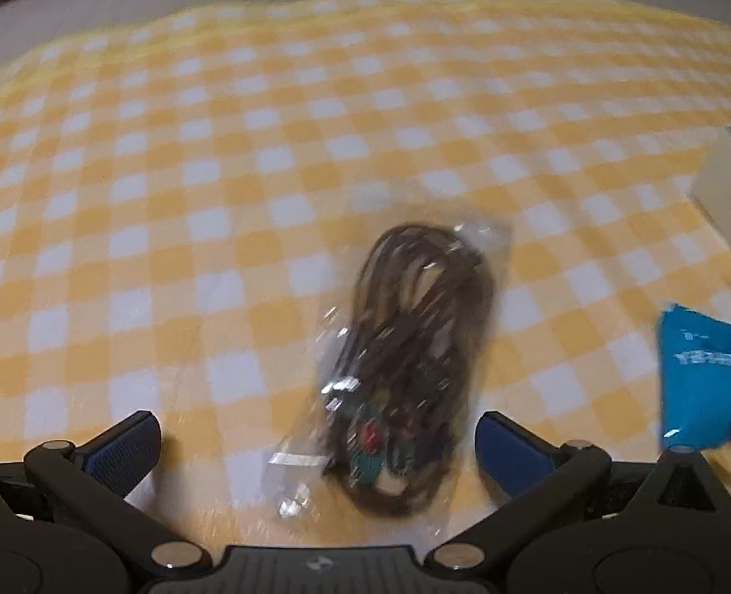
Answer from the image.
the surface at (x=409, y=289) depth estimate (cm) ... 18
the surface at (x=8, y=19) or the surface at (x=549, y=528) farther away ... surface at (x=8, y=19)
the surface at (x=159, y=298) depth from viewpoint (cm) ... 19
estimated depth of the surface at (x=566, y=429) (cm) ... 17
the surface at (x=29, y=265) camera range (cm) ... 19
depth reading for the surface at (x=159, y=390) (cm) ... 16
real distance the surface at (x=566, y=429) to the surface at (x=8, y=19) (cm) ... 67
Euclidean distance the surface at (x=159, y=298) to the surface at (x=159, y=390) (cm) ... 4
